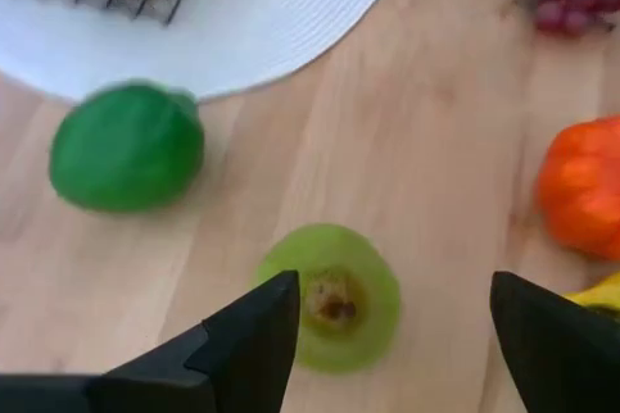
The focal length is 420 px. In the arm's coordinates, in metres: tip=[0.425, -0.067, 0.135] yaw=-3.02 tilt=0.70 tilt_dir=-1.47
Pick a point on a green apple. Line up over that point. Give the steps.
Green apple: pixel (331, 296)
Where the gripper would land: (371, 337)
Offset right in the picture ≈ -0.019 m
Offset up in the picture ≈ 0.008 m
Picture right, in the arm's axes = (cos(yaw), sin(yaw)) = (cos(-3.02), sin(-3.02)) = (-0.993, -0.121)
Picture up, in the arm's axes = (-sin(yaw), cos(yaw)) = (0.121, -0.993)
Move = offset right × picture right + offset up × picture up = -0.019 × (-0.993, -0.121) + 0.008 × (0.121, -0.993) = (0.020, -0.006) m
Target = tip + move = (0.425, -0.067) + (0.020, -0.006) = (0.445, -0.073) m
Length of the move = √(0.020² + (-0.006)²) = 0.021 m
Lined up already (within 0.02 m)? 0.021 ≥ 0.02, so no
